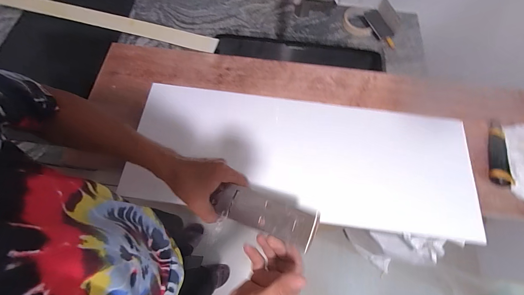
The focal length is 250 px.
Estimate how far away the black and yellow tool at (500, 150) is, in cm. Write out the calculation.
Edges: (491, 121), (504, 186)
True size parallel to the image plane ≈ 14.8 cm
Size in the image = sqrt((504 - 491)^2 + (186 - 121)^2) = 66 px
Depth = focal length * true size / size in the image = 250 * 14.8 / 66 = 56.1 cm
